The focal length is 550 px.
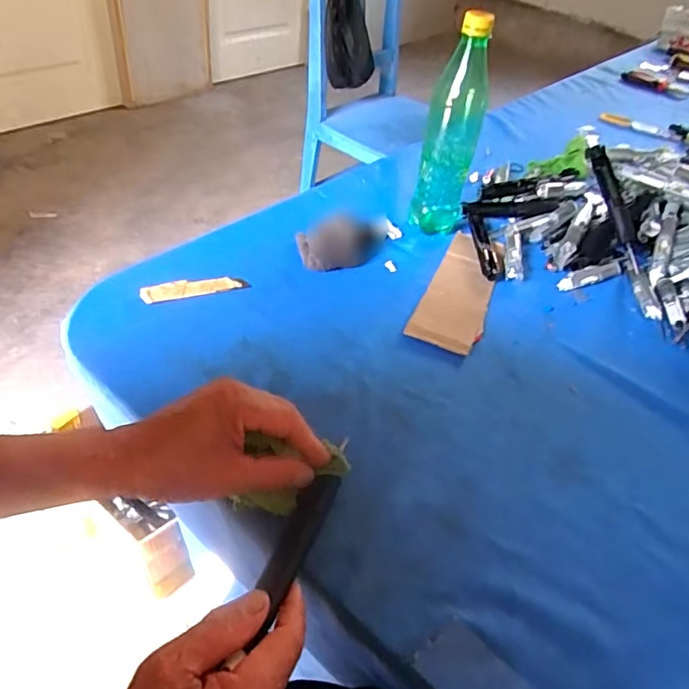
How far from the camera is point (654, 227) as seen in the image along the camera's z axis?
0.658 metres

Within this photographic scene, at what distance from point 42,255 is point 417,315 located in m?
1.409

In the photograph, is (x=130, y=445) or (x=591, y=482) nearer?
(x=130, y=445)

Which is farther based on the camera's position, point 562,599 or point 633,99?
point 633,99

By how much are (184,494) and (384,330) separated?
0.269 m

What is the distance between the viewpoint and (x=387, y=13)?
1.481 m

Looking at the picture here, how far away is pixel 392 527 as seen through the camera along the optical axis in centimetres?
38.9

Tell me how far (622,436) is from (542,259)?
0.261 meters

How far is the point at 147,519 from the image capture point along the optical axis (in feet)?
3.238

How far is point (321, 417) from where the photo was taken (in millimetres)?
462

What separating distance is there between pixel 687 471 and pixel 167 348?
18.04 inches

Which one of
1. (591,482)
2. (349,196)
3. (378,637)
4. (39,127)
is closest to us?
(378,637)

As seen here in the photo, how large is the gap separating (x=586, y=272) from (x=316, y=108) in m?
1.006

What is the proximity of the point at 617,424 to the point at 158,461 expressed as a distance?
0.389m

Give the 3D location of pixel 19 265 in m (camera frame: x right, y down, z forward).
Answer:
(-0.913, -0.221, 1.533)

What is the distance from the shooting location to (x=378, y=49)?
5.020 feet

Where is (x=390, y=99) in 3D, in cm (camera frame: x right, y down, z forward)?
(13.3, -71.6, 161.1)

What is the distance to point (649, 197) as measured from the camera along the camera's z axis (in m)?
0.696

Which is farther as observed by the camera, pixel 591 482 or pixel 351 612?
pixel 591 482

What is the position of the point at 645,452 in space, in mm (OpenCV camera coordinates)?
(255, 92, 465)

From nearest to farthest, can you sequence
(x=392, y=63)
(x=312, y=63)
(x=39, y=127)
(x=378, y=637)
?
1. (x=378, y=637)
2. (x=312, y=63)
3. (x=392, y=63)
4. (x=39, y=127)

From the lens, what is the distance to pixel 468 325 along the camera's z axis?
56.2 centimetres

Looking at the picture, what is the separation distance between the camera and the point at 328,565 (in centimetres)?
36.0
